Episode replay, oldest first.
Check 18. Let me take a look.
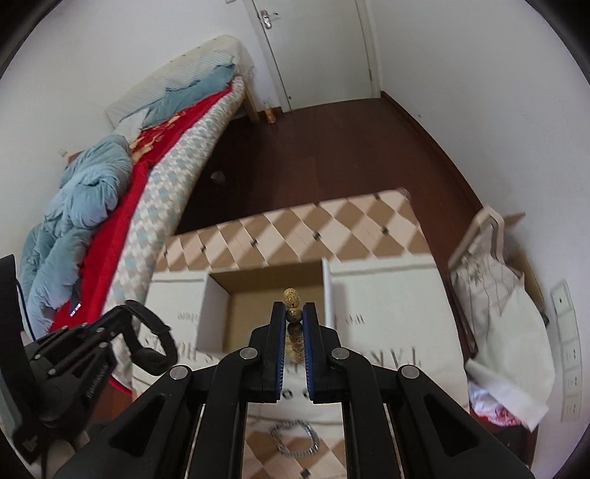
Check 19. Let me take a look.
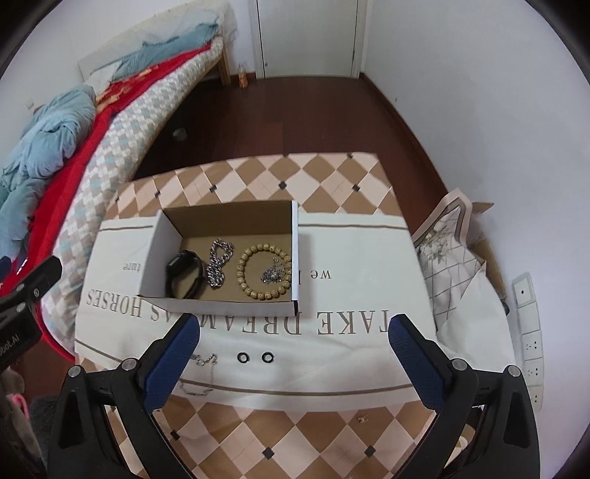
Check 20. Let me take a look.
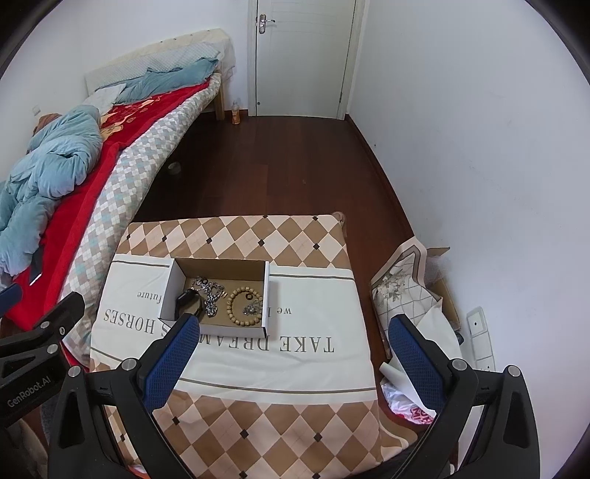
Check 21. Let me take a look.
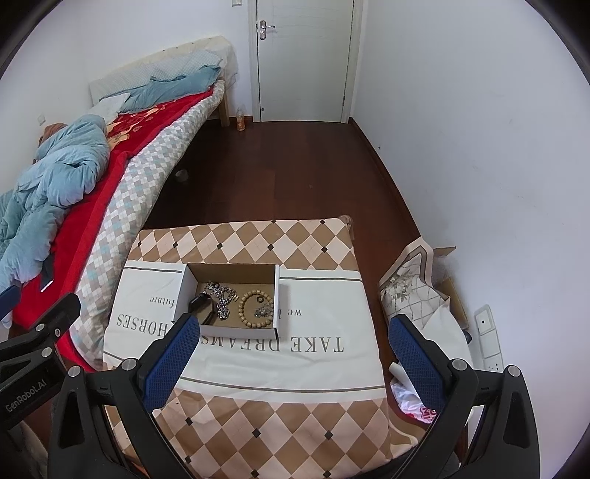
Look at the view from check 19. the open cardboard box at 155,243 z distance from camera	0.246 m.
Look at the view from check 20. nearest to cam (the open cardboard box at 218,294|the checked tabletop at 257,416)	The checked tabletop.
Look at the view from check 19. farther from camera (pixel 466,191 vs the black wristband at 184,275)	Pixel 466,191.
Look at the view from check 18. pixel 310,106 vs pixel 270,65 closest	Pixel 270,65.
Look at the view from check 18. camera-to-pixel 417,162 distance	1.083 m.
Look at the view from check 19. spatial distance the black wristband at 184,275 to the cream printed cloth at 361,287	0.239 m.
